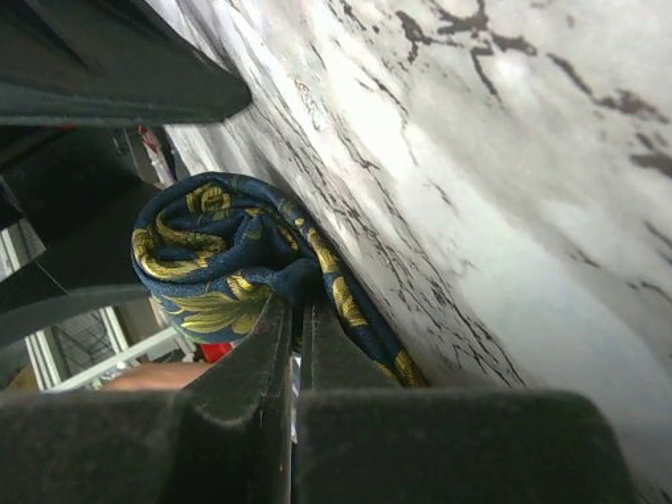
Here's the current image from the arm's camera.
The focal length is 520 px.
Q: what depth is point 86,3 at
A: 14.8 cm
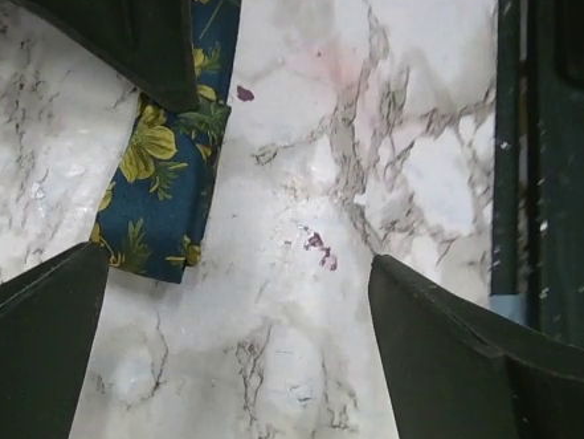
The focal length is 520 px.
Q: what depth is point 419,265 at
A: 25.5 cm
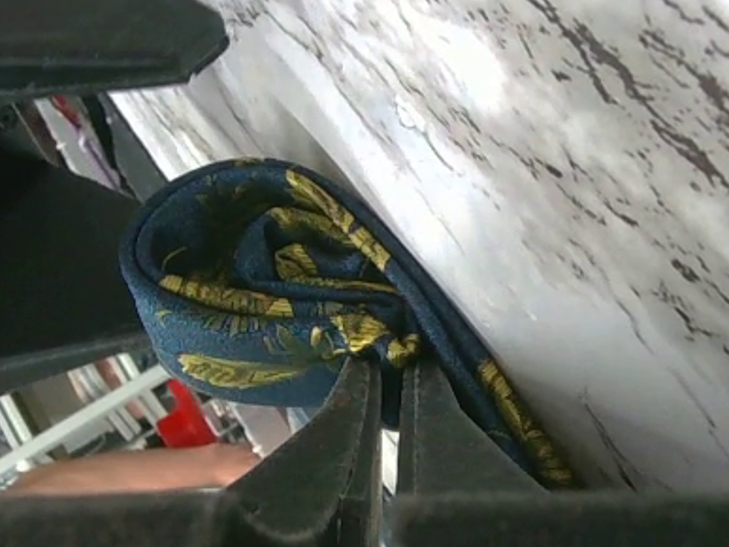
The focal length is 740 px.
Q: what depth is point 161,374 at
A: 212.5 cm
